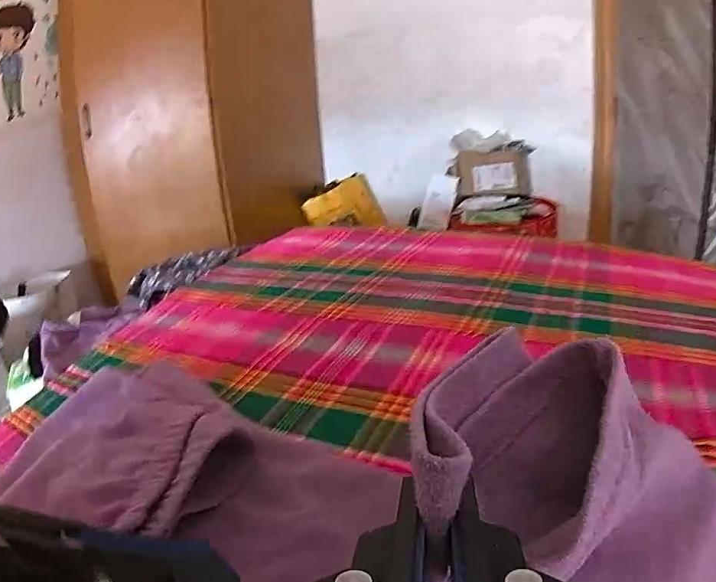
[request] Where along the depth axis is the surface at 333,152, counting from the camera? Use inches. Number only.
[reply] 67.9
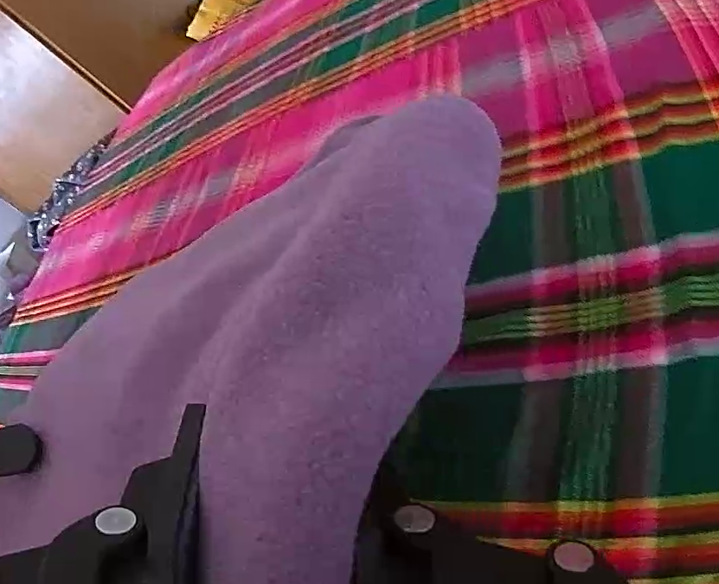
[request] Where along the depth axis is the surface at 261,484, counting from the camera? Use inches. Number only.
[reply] 3.3
